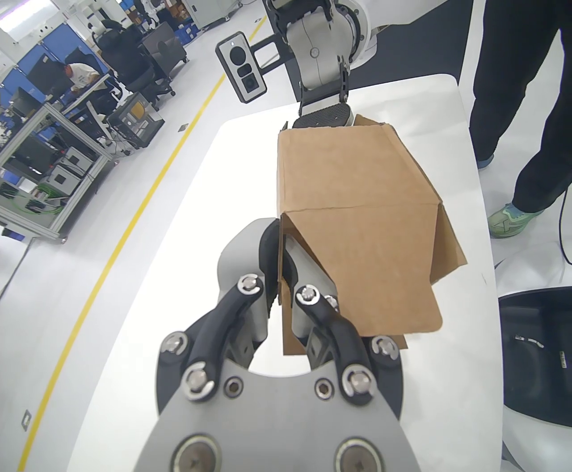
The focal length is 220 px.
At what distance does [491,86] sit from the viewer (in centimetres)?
61.4

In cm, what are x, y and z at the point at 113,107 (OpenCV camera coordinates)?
(-222.8, -176.8, 271.5)

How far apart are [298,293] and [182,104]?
135.86 inches

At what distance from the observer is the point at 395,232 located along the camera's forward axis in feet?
0.34

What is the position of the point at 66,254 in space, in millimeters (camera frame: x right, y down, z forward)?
(-2188, 167, 2080)

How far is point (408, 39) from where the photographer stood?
29.64 inches

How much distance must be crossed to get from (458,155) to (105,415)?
0.74m

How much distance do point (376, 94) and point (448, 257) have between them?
0.50 m

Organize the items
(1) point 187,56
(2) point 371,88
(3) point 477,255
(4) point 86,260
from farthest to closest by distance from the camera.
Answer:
(1) point 187,56 > (4) point 86,260 > (2) point 371,88 > (3) point 477,255

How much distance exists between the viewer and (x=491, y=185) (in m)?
0.90

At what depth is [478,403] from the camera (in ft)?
0.63

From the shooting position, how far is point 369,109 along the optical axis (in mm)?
441

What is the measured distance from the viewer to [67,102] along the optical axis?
2177mm

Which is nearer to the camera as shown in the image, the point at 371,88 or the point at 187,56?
the point at 371,88

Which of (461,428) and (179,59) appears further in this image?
(179,59)

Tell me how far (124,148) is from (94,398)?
3103mm

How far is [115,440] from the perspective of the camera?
32.0 centimetres

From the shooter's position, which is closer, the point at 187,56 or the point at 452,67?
the point at 452,67

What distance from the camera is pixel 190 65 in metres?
3.54

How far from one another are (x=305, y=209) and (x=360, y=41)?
0.842 feet

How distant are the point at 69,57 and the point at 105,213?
2567 mm

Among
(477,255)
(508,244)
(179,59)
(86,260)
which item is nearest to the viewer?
(477,255)

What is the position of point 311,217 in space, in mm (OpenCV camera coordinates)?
(17, -11, 113)
